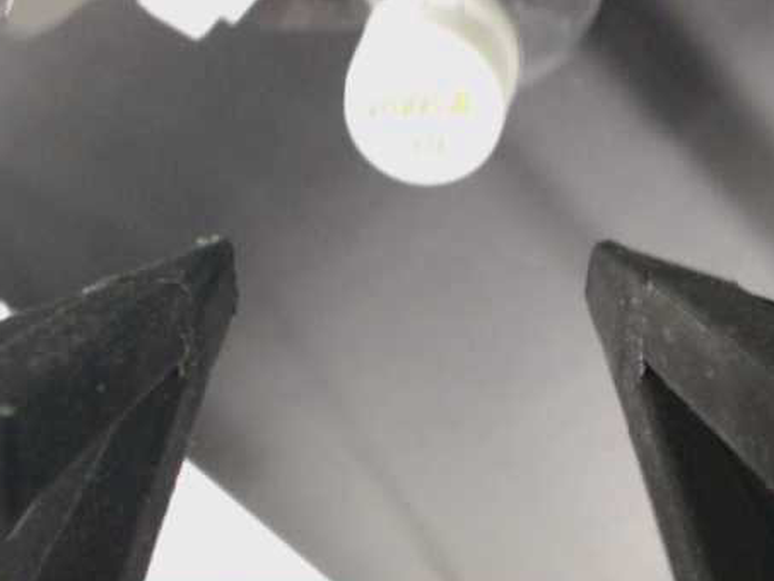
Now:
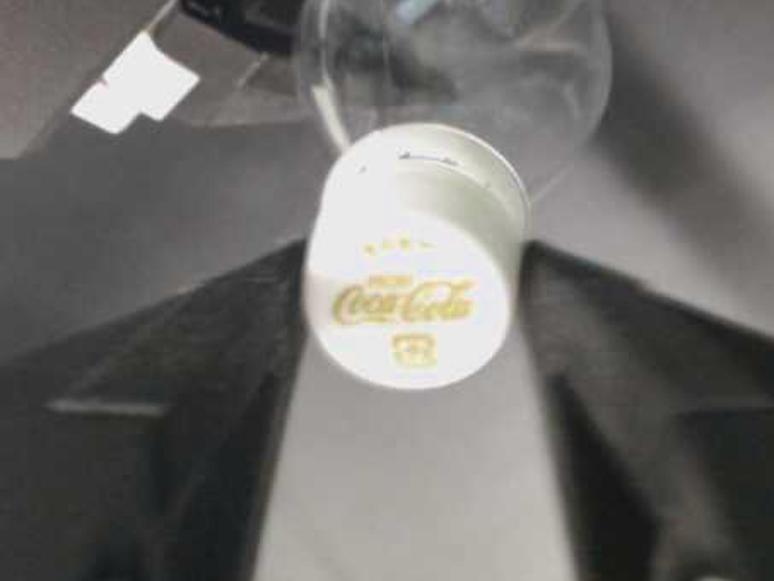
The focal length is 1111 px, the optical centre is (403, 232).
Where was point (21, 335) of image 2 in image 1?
[110, 257]
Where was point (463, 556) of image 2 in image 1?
[503, 470]
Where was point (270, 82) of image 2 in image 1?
out of view
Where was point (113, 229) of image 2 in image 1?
[192, 157]
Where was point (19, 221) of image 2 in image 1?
[111, 150]
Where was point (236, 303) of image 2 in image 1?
on the gripper
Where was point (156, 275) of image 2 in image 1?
[229, 200]
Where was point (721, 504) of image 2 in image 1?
on the gripper
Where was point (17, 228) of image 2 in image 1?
[109, 157]
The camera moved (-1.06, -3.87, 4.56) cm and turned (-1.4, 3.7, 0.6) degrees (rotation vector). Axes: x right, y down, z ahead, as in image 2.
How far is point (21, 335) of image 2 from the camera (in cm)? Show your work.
In image 1: (110, 257)
Lens distortion: small
Corrected for the turn = (110, 257) rotated by (1.4, -3.7, -0.6) degrees = (32, 234)
Parallax in y = 234 - 335 = -101 px
Pixels from centre = 234 - 232 = 2 px
Depth = (focal length * move down - pixels from centre * move ahead) / parallax = (1111 * (-3.87) - 2 * 4.56) / (-101) = (-4299.57 - 9.12) / (-101) = -4308.69 / (-101) = 42.7 cm
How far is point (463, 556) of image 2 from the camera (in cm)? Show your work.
In image 1: (503, 470)
Lens distortion: small
Corrected for the turn = (503, 470) rotated by (1.4, -3.7, -0.6) degrees = (433, 440)
Parallax in y = 440 - 556 = -116 px
Pixels from centre = 440 - 232 = 208 px
Depth = (focal length * move down - pixels from centre * move ahead) / parallax = (1111 * (-3.87) - 208 * 4.56) / (-116) = (-4299.57 - 948.48) / (-116) = -5248.05 / (-116) = 45.2 cm
